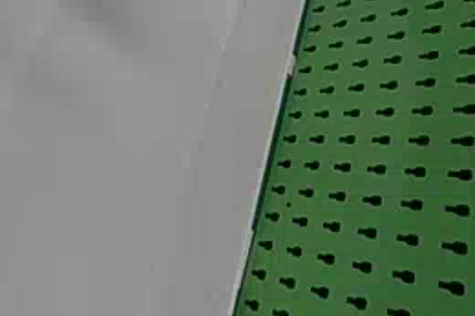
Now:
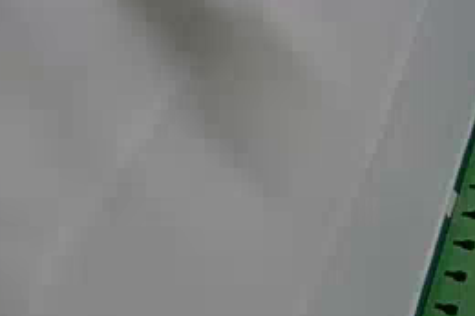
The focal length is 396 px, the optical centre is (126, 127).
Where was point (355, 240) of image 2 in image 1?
[223, 97]
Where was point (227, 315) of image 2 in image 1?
[133, 160]
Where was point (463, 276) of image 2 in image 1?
[299, 115]
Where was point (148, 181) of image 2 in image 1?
[55, 60]
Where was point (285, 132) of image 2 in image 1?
[161, 14]
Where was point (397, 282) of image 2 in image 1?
[256, 126]
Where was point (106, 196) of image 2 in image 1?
[23, 74]
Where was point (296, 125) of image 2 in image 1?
[169, 7]
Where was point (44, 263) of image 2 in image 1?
out of view
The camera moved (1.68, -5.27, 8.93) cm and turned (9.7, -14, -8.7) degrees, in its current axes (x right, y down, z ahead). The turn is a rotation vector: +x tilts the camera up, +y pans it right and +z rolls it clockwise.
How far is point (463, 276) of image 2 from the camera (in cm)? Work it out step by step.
In image 1: (299, 115)
Lens distortion: too large to triangulate
Depth by eye ≈ 55.9 cm
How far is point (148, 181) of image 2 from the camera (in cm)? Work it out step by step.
In image 1: (55, 60)
Lens distortion: small
Corrected for the turn = (55, 60) rotated by (-9.7, 14, 8.7) degrees = (158, 126)
Parallax in y = 126 − 181 = -55 px
Pixels from centre = 126 − 127 = -1 px
Depth = (focal length × move down − pixels from centre × move ahead) / parallax = (396 × (-5.27) − (-1) × 8.93) / (-55) = (-2086.92 − (-8.93)) / (-55) = -2077.99 / (-55) = 37.8 cm
